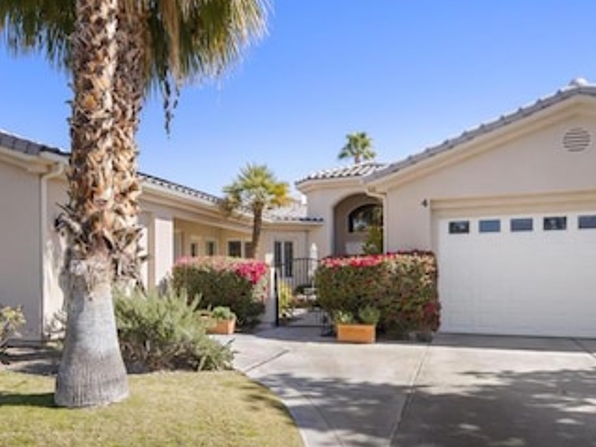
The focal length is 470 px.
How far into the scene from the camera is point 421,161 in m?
12.0

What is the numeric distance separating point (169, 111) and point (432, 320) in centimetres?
748

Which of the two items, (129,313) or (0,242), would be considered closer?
(129,313)

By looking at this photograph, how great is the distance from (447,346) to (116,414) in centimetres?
719

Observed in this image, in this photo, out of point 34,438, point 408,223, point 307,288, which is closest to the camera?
point 34,438

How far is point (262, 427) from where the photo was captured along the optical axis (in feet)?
15.5

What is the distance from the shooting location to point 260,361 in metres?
8.28

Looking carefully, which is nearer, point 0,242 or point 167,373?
point 167,373

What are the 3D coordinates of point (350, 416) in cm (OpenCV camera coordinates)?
(61, 230, 538)

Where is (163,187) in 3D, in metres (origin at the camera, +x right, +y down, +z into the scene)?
(-3.75, -0.88, 13.00)

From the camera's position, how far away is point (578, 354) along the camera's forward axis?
352 inches

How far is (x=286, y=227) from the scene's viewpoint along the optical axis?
21801 millimetres

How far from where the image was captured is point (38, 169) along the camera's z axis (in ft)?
31.9

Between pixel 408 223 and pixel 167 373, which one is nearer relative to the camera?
pixel 167 373

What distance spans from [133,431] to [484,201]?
9.89m

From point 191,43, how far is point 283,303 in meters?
8.06

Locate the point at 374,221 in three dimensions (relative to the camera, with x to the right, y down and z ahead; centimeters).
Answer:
(370, 11, 2380)

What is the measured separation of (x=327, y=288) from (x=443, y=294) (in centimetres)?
291

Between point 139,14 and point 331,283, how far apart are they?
22.6 feet

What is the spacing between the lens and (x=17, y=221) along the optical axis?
9.95 meters

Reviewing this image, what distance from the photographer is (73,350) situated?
5.01 m

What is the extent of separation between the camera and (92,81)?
5402mm

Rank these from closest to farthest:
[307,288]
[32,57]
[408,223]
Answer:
[32,57], [408,223], [307,288]
